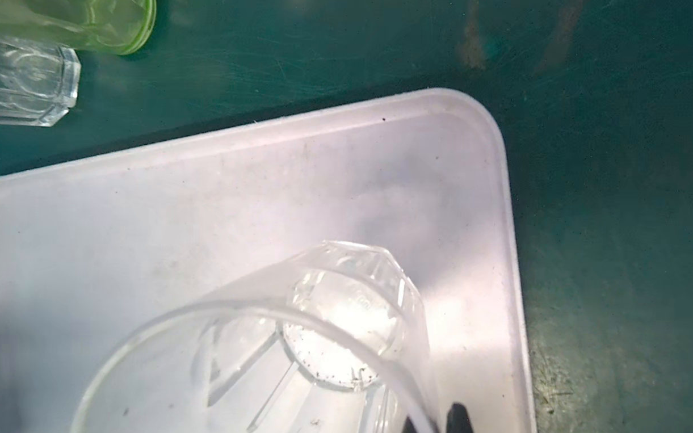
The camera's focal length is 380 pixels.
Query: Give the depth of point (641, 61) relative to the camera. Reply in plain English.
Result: From the look of it, point (641, 61) is 0.155 m from the camera.
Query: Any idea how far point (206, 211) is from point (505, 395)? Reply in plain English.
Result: The vector from point (206, 211) to point (505, 395) has a length of 0.202 m.
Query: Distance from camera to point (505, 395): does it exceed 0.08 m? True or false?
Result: True.
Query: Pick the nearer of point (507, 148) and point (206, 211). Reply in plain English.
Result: Of point (507, 148) and point (206, 211), the lower depth value goes to point (507, 148).
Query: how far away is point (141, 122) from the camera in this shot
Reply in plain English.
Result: The distance from the camera to point (141, 122) comes out to 0.280 m.
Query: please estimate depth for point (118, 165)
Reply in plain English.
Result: In this image, the depth of point (118, 165) is roughly 0.285 m.
